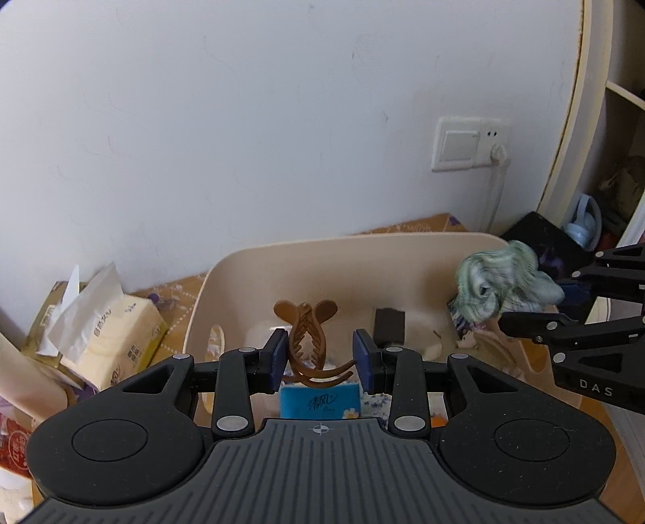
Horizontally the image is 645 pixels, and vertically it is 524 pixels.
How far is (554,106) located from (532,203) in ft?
0.819

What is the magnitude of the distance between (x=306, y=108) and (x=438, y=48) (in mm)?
200

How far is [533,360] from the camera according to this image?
0.221 meters

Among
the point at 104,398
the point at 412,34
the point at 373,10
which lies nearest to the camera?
the point at 104,398

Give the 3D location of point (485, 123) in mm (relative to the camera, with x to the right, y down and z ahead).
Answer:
(265, -234, 396)

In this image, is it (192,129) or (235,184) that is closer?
(192,129)

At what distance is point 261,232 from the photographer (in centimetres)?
41.3

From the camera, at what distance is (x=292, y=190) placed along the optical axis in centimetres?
38.5

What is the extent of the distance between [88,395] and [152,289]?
0.186 metres

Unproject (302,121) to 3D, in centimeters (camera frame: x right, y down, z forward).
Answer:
(-2.1, -17.3, 32.5)

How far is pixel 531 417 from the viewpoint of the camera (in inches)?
2.14

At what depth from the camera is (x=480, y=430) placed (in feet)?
0.183

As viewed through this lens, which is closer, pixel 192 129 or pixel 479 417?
pixel 479 417

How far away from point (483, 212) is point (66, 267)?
732 mm

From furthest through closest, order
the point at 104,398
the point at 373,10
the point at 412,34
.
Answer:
the point at 412,34
the point at 373,10
the point at 104,398

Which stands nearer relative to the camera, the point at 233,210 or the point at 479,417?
the point at 479,417

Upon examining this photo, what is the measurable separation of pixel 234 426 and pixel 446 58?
17.57 inches

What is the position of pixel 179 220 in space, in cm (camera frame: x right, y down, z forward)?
(-18.1, -6.2, 35.5)

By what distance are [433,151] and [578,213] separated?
609 millimetres

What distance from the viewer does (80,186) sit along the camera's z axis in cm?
27.0

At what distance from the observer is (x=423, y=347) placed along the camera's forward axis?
0.315m

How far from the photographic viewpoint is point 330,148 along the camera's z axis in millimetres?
362

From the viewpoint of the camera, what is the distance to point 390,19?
0.259 m
